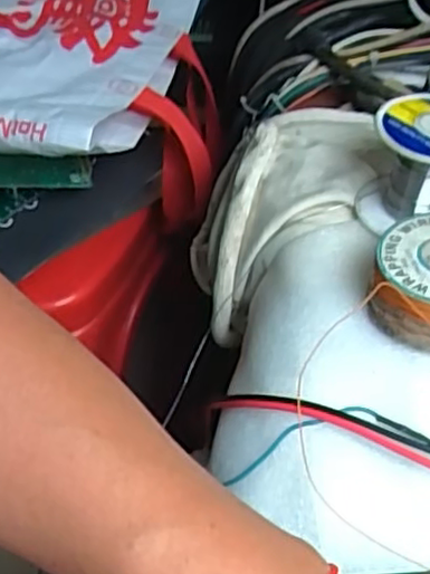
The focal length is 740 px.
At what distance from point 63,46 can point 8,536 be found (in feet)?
1.556

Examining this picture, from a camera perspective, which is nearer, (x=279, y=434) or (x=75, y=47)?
(x=279, y=434)

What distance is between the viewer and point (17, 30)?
630mm

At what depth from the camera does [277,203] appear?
1.570 feet

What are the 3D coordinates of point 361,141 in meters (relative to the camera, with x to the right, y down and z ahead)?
(0.095, -0.097, 0.493)

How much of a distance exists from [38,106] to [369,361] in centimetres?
32.4

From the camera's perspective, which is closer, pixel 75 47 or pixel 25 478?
pixel 25 478

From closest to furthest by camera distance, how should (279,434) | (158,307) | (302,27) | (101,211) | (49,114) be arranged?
(279,434) < (49,114) < (302,27) < (101,211) < (158,307)

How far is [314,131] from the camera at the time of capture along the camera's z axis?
508 millimetres

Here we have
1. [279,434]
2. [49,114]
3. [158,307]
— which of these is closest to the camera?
[279,434]

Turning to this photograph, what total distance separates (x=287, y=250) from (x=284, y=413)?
0.117 m

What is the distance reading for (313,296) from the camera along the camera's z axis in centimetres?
41.6

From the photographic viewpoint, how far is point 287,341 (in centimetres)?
40.4

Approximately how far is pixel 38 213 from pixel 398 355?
0.387 m

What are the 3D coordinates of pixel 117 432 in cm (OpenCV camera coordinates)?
(-3.3, 4.9, 24.8)

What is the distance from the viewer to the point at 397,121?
418mm

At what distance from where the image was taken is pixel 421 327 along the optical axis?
376 millimetres

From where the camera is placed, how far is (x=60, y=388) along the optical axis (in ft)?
0.831

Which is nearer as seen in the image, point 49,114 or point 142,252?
point 49,114

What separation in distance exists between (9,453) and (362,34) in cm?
44.8

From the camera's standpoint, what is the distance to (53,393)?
0.250 metres

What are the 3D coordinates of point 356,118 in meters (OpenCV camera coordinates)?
(0.095, -0.115, 0.509)

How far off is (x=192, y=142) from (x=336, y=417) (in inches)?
12.29
